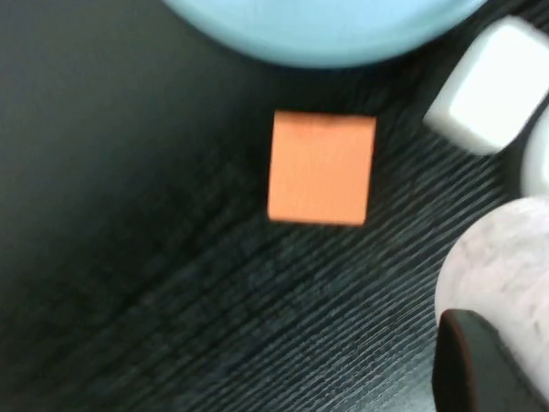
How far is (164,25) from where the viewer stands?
26.1 cm

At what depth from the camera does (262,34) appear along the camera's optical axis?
250 mm

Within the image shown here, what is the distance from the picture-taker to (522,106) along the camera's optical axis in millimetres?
234

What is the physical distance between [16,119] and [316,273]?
158mm

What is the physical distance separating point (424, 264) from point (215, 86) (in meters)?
0.130

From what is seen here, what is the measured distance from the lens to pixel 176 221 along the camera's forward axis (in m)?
0.264

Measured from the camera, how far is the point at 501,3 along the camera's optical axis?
0.258 meters

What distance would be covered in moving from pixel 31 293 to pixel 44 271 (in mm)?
12

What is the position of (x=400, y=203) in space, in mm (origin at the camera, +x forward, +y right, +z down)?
(265, 60, -1)

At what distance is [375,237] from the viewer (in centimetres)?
26.5

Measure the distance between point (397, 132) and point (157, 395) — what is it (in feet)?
0.555

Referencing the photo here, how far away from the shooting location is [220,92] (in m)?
0.263

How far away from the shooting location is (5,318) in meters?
0.269

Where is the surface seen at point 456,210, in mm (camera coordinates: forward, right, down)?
(265, 86, 2)

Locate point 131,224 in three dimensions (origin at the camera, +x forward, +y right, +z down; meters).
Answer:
(0.265, -0.068, 0.009)

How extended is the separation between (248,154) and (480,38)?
0.113m

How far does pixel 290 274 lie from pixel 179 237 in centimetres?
5.6

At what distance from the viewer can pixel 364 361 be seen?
10.24 inches
